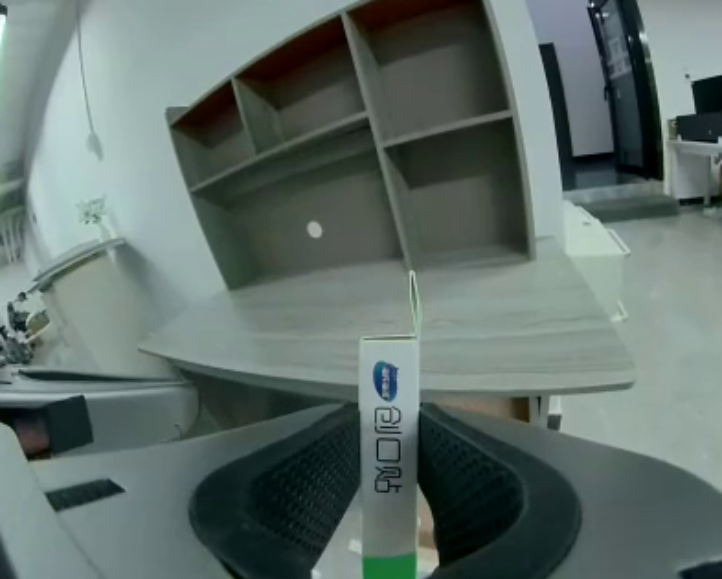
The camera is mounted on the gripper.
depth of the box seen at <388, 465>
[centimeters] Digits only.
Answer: 10.2
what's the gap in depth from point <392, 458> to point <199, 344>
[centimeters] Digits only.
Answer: 47.8
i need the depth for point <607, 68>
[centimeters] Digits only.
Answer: 201.4
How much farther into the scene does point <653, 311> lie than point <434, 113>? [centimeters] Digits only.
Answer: 53.0
